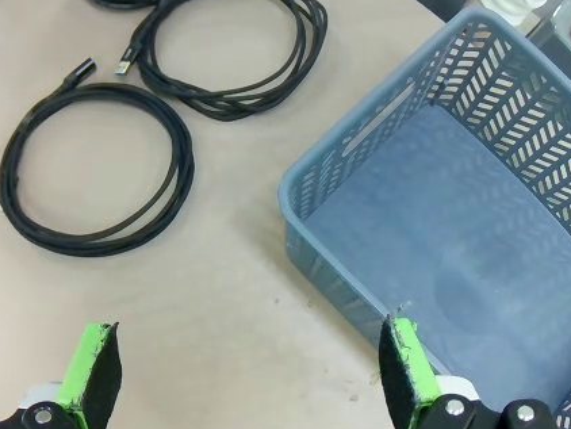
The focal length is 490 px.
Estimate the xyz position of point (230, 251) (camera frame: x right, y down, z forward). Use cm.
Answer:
(-4.3, 2.9, 38.8)

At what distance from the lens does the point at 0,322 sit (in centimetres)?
35.4

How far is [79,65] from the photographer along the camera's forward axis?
0.423 metres

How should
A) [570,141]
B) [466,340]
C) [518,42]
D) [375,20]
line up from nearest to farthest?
1. [518,42]
2. [570,141]
3. [466,340]
4. [375,20]

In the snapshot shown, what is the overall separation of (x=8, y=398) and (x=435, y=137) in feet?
1.417

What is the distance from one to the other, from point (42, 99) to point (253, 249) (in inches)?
9.59

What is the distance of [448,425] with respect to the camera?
3.50 inches

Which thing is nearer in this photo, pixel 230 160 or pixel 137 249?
pixel 137 249

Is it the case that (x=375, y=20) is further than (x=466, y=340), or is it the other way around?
(x=375, y=20)

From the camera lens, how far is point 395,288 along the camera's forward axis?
1.268 ft

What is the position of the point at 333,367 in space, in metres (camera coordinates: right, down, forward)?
(0.038, 0.119, 0.369)

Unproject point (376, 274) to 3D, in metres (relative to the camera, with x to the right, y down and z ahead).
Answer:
(0.074, 0.048, 0.389)

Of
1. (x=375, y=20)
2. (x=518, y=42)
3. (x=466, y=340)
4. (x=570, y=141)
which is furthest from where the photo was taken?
(x=375, y=20)

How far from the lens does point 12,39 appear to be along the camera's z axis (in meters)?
0.426

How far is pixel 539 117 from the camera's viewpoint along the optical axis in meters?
0.349

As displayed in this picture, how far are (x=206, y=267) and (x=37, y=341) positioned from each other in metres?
0.154

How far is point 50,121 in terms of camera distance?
40.5 centimetres

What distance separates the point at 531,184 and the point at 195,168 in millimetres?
301

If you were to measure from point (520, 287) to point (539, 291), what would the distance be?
21 mm

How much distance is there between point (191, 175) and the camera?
39.4cm

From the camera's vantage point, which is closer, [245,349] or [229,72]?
[245,349]

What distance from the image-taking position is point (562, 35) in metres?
1.095

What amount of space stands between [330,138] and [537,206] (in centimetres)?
25.0
